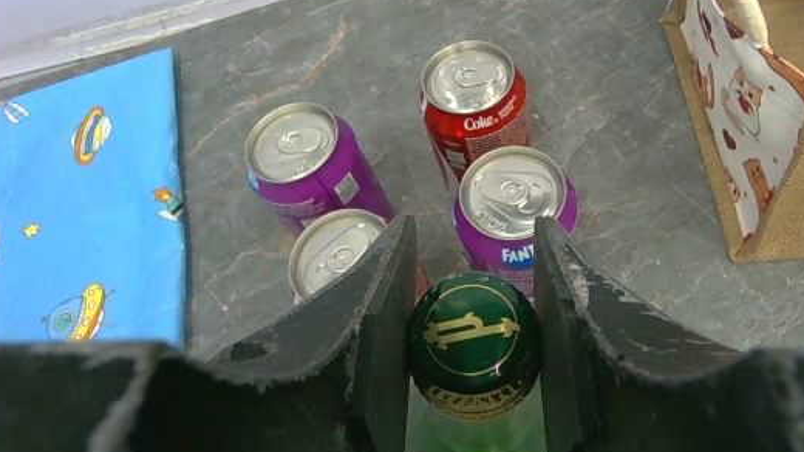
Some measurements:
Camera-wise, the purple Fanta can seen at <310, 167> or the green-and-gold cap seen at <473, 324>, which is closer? The green-and-gold cap, I think.
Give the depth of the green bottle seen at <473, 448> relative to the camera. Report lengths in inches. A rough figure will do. I'd say 5in.
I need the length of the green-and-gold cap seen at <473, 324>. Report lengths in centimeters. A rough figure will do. Roughly 3cm at its longest.
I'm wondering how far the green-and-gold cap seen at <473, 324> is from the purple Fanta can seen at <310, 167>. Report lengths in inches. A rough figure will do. About 9in, straight-line.
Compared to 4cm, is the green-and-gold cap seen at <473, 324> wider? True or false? false
